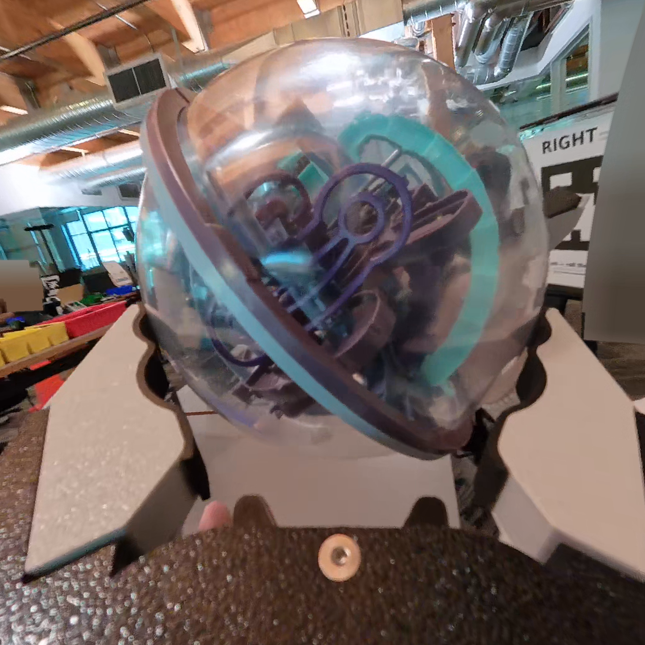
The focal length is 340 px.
How far from the camera would you say pixel (353, 73) is?
0.10 meters.
Need depth of pixel (591, 78) from the camera.
2.94 meters.
I need to know which of pixel (580, 566) and pixel (473, 62) is farther from the camera.
Pixel (473, 62).
If I'm looking through this camera, how far away is pixel (455, 619)?
0.04 meters.
How distant is pixel (353, 73) from pixel (473, 62)?
5.34 meters.
